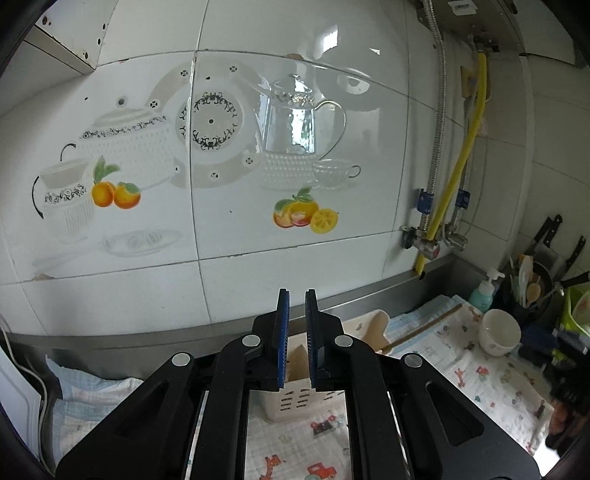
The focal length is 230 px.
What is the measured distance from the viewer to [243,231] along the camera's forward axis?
0.28 m

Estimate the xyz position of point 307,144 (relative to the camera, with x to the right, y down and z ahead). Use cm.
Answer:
(1.3, -11.8, 26.9)

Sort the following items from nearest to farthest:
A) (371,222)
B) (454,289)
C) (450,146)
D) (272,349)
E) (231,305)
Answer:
(272,349), (231,305), (371,222), (450,146), (454,289)

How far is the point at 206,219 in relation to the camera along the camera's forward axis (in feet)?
0.82

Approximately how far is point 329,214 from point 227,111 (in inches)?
7.72

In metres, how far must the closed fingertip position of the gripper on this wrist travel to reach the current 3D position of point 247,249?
0.17

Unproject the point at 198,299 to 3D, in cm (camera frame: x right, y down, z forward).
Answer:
(-13.6, 8.3, 28.6)

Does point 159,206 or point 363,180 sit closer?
point 159,206

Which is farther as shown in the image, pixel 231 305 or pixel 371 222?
pixel 371 222

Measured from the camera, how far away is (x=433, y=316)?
466 millimetres

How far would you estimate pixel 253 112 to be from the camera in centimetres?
22.5

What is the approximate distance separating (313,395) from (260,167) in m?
0.29

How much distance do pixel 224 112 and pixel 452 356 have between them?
592 millimetres

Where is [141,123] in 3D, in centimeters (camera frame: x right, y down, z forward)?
(-16.5, -12.2, 17.4)

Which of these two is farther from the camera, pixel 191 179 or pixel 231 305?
pixel 231 305

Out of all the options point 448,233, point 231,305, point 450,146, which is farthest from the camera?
point 448,233

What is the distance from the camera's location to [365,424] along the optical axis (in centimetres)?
4.0

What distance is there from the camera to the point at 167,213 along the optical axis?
0.746 feet

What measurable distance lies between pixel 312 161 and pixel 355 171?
75 millimetres

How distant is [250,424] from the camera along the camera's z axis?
0.25m

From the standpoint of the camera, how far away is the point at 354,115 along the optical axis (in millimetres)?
278

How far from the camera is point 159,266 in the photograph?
9.62 inches

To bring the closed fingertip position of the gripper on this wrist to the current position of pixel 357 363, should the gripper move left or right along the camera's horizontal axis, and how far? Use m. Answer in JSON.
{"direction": "right", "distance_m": 0.020}

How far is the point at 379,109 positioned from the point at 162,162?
30.7 centimetres

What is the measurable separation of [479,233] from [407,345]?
37.2 cm

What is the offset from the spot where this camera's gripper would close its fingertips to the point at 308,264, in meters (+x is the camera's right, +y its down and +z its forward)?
(0.017, 0.003, 0.213)

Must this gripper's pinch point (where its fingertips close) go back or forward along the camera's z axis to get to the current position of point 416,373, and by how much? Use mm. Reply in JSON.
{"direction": "back", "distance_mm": 74}
